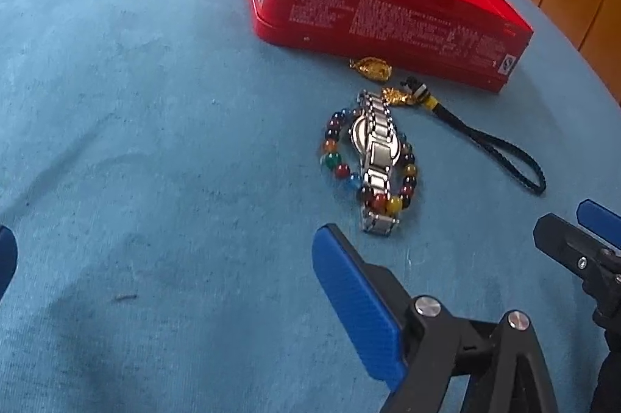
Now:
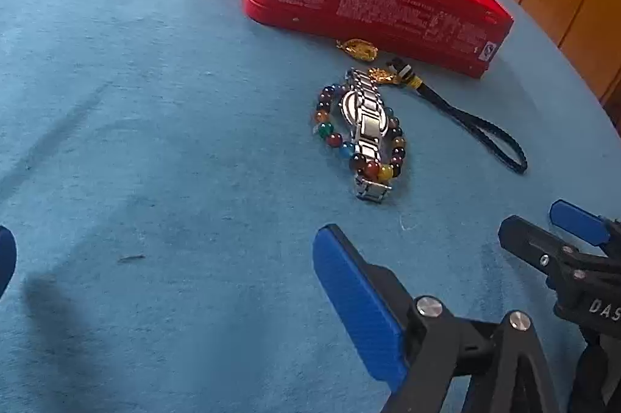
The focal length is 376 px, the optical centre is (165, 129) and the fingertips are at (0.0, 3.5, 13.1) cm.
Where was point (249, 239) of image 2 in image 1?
[247, 277]
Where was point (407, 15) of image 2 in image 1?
[423, 31]
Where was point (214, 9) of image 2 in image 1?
[222, 31]
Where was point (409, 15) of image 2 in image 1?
[425, 30]
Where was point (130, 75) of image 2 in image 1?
[133, 105]
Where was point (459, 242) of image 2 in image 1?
[468, 277]
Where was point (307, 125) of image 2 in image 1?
[314, 155]
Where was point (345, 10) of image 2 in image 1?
[358, 27]
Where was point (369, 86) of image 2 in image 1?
[381, 110]
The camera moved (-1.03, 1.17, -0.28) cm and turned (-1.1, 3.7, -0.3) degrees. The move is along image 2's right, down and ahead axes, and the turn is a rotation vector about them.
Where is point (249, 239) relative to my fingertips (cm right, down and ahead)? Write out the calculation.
Match in image 1: (247, 277)
Lens distortion: significant, but it mostly cancels in the depth
Without the rotation = (247, 277) rotated by (1.1, -3.7, 0.3) degrees = (221, 267)
Parallax in x = 221 - 249 = -28 px
Pixels from centre = 221 - 165 = 56 px
Depth = (focal length × move right - pixels from centre × move ahead) / parallax = (376 × (-1.03) - 56 × (-0.28)) / (-28) = (-387.28 - (-15.68)) / (-28) = -371.6 / (-28) = 13.3 cm
Right of the camera ≈ 3.1 cm
Down from the camera ≈ 4.1 cm
Offset = (right, down, depth) - fingertips = (3.1, 4.1, 13.3) - (0.0, 3.5, 13.1) = (3.1, 0.6, 0.2) cm
Is that point where the fingertips would close? maybe
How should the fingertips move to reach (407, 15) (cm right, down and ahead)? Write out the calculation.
Match in image 1: (423, 31)
Lens distortion: too large to triangulate
Depth ≈ 22.2 cm
Right of the camera ≈ 17.6 cm
Down from the camera ≈ -8.3 cm
Offset = (right, down, depth) - fingertips = (17.6, -8.3, 22.2) - (0.0, 3.5, 13.1) = (17.6, -11.8, 9.1) cm
Is that point where the fingertips would close? no
